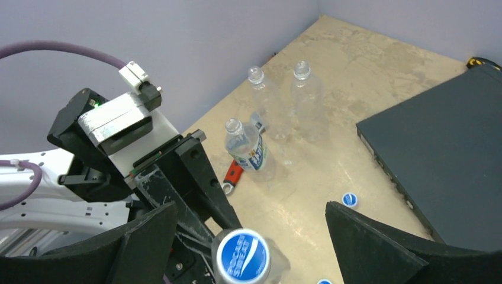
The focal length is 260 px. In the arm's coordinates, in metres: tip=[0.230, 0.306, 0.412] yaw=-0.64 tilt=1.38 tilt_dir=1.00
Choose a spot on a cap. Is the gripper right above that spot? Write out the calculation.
Cap: at (243, 257)
Where the gripper would land: below the image
Offset right in the image ≈ -0.008 m
Offset up in the image ≈ -0.025 m (as if seen from straight overhead; perspective puts the point's pixel above the landing spot)
Image right, in the arm's axes = (cos(yaw), sin(yaw)) = (cos(-0.64), sin(-0.64)) = (0.802, -0.597)
Image up, in the arm's axes = (-sin(yaw), cos(yaw)) = (0.597, 0.802)
Move = offset right × image right + offset up × image up = -0.008 × (0.802, -0.597) + (-0.025) × (0.597, 0.802) = (-0.021, -0.015) m
New position = tip + move = (0.230, 0.306) + (-0.021, -0.015) = (0.209, 0.291) m
Length of the move = √((-0.021)² + (-0.015)²) = 0.026 m
Lined up (within 0.02 m)? 0.026 ≥ 0.02, so no
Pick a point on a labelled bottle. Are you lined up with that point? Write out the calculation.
Labelled bottle: at (248, 148)
Where the gripper would land: below the image
Offset right in the image ≈ -0.096 m
Offset up in the image ≈ 0.231 m
Image right, in the arm's axes = (cos(yaw), sin(yaw)) = (cos(-0.64), sin(-0.64)) = (0.802, -0.597)
Image up, in the arm's axes = (-sin(yaw), cos(yaw)) = (0.597, 0.802)
Move = offset right × image right + offset up × image up = -0.096 × (0.802, -0.597) + 0.231 × (0.597, 0.802) = (0.061, 0.243) m
New position = tip + move = (0.230, 0.306) + (0.061, 0.243) = (0.291, 0.549) m
Length of the move = √(0.061² + 0.243²) = 0.251 m
Lined up (within 0.02 m)? 0.251 ≥ 0.02, so no
